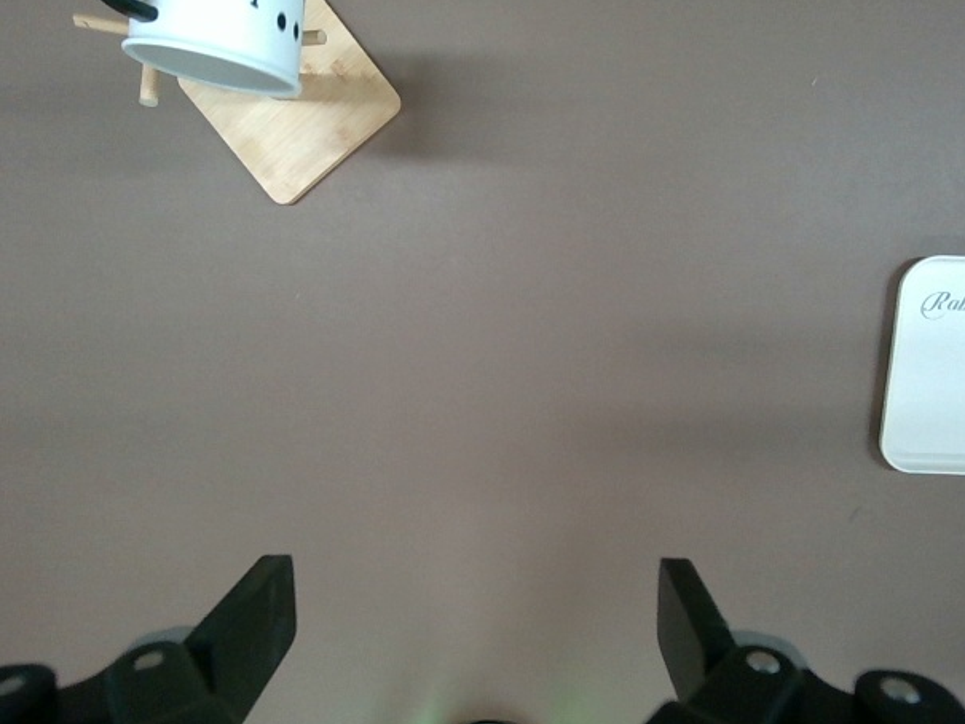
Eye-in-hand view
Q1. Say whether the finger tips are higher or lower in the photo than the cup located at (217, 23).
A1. Lower.

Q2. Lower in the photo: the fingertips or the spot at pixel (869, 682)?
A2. The spot at pixel (869, 682).

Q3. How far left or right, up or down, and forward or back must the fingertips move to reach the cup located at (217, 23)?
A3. 147 millimeters to the left / 224 millimeters up / 178 millimeters forward.

